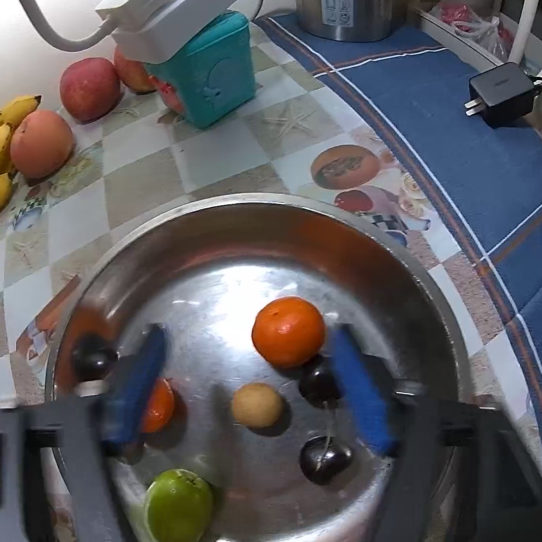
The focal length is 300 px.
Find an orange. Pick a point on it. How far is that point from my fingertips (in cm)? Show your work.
Where the fingertips would meet: pixel (249, 334), depth ≈ 12.9 cm
Orange: pixel (288, 331), depth ≈ 13.5 cm
Ahead = object depth − fingertip depth = 13.5 − 12.9 = 0.6 cm
Right of the fingertips ≈ 1.8 cm
Down from the fingertips ≈ 0.0 cm
Distance = √(ahead² + right² + down²) = √(0.6² + 1.8² + 0.0²) = 1.9 cm
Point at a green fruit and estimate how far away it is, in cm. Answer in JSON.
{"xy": [179, 502], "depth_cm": 10.7}
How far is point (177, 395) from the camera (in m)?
0.160
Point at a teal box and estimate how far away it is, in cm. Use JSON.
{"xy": [206, 79], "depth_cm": 20.1}
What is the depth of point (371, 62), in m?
0.255
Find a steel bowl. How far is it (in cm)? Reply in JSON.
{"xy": [198, 271], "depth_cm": 18.5}
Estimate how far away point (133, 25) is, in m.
0.136
